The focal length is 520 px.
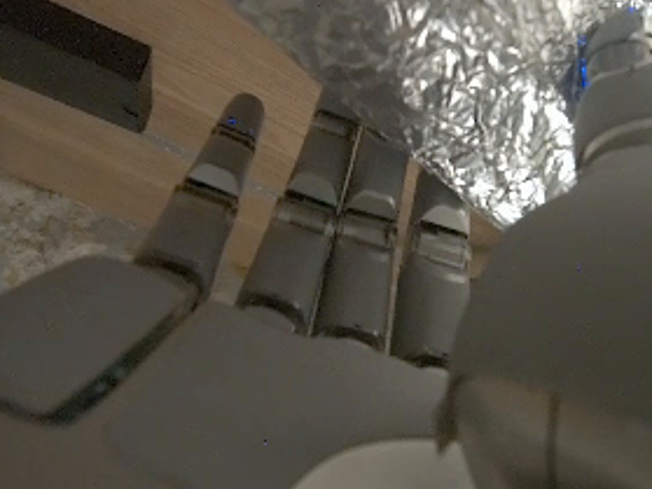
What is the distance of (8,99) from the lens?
407 millimetres

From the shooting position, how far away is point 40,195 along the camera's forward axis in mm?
596

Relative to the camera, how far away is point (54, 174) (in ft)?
1.78

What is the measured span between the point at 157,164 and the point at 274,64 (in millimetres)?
208

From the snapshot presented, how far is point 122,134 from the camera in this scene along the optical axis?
404 mm

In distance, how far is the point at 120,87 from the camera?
0.955 feet

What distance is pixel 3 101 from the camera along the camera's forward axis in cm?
41.3

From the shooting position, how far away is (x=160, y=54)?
290mm

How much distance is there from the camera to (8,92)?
0.40 meters

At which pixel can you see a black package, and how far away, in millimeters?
(45,43), 273 millimeters

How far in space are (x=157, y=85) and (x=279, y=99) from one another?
0.262ft

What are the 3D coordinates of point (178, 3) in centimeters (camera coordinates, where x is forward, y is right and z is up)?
(24.5, -6.6, 10.3)

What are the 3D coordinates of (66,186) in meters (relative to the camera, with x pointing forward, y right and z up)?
(0.569, -0.261, 0.057)
